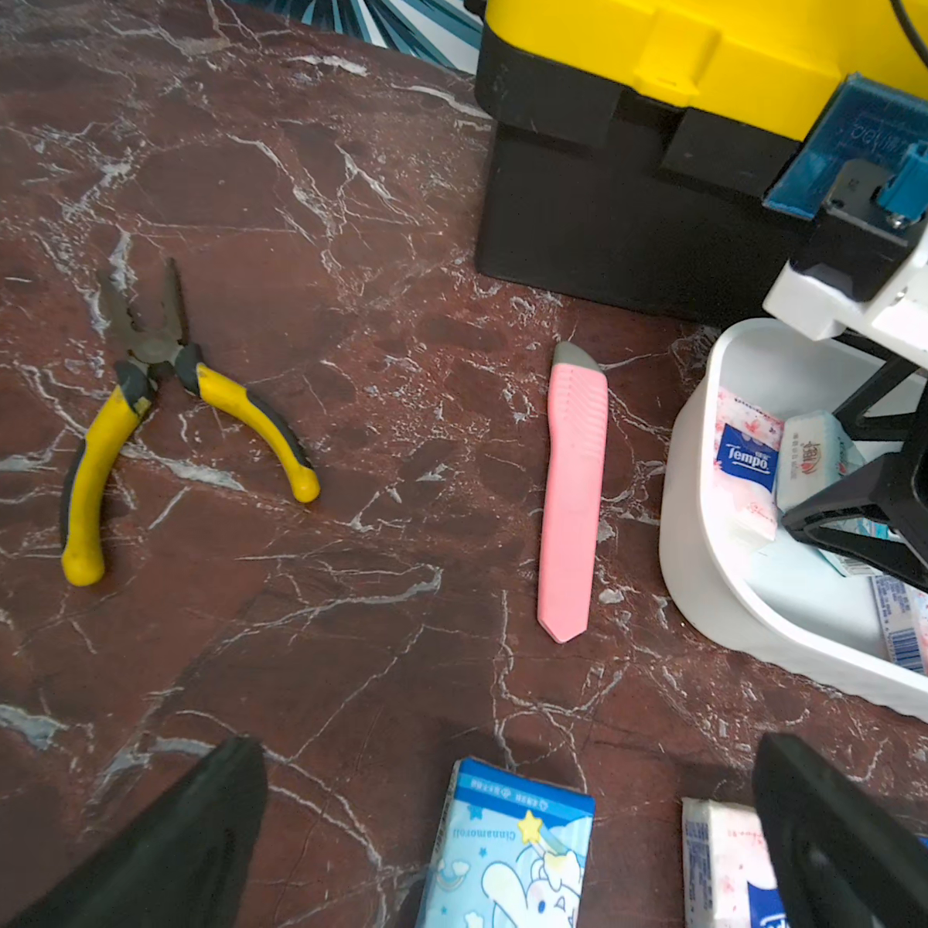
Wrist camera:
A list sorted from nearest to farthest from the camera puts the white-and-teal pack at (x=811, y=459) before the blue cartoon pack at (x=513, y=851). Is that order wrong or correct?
Wrong
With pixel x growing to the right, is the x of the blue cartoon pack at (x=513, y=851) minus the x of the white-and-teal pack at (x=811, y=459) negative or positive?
Negative
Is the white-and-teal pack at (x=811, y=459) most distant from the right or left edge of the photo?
Left
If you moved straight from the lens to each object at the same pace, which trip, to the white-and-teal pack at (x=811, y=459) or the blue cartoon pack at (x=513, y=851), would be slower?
The white-and-teal pack
